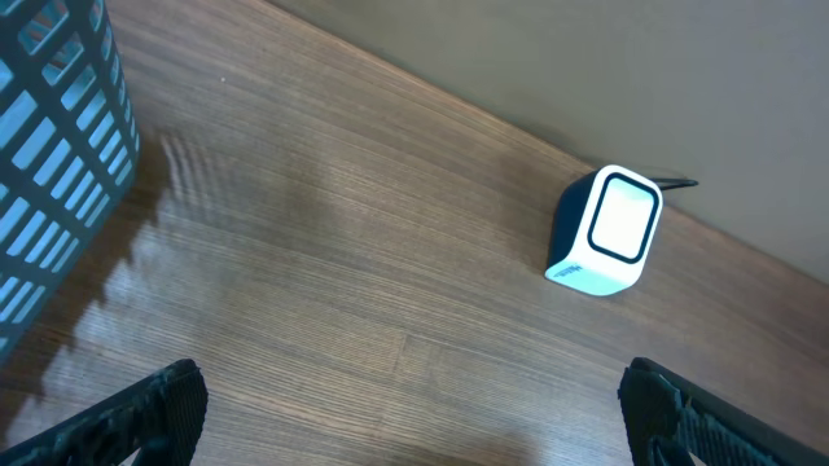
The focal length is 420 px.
Query: From the viewpoint of the camera, is the white barcode scanner to the right or left of the blue slatted basket at (x=68, y=122)?
Result: right
Query: How does the white barcode scanner compare with the blue slatted basket at (x=68, y=122) in distance from the camera? Answer closer or farther.
Result: farther
Query: Which way does the blue slatted basket at (x=68, y=122) have to go in the picture to reach the white barcode scanner? Up or down?
Result: down
